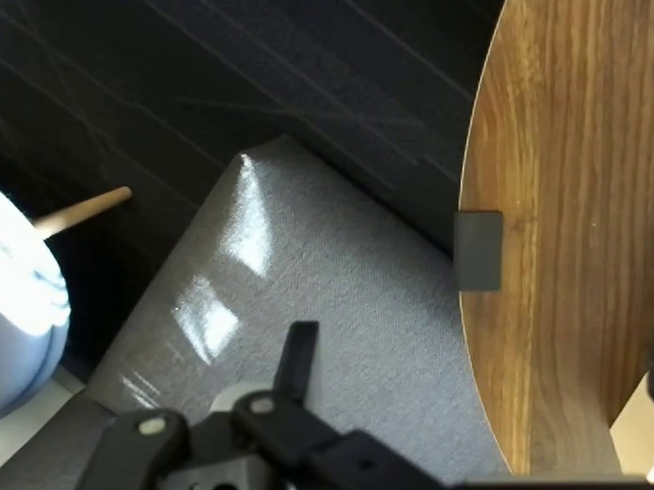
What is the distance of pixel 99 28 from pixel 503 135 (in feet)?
4.114

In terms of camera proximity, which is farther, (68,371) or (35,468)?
(68,371)

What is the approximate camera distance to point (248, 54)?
131.9cm

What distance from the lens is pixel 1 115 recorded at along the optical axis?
59.19 inches

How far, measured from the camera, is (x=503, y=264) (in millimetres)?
360

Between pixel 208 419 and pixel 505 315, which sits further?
pixel 505 315

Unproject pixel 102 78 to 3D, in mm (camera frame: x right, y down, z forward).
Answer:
(-490, -366, 1411)

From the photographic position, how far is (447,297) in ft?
3.593

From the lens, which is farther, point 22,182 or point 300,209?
point 22,182

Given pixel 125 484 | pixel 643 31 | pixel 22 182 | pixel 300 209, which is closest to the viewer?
pixel 125 484

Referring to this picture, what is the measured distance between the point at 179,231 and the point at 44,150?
362 millimetres

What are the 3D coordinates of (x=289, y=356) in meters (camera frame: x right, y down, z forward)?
(-0.008, 0.025, 0.138)

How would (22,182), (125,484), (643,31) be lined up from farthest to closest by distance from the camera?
1. (22,182)
2. (643,31)
3. (125,484)

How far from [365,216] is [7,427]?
3.226 feet

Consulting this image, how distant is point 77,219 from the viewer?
4.527 feet

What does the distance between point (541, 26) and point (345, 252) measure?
0.773m

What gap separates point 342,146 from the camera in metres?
1.355

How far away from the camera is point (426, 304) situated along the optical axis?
1.075m

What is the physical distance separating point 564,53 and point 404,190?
3.478 ft

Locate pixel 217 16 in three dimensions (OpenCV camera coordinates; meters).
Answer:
(-0.222, -0.470, 1.304)

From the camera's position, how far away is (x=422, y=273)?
3.611 feet

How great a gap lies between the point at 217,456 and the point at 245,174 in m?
0.977

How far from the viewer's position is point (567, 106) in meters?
0.321
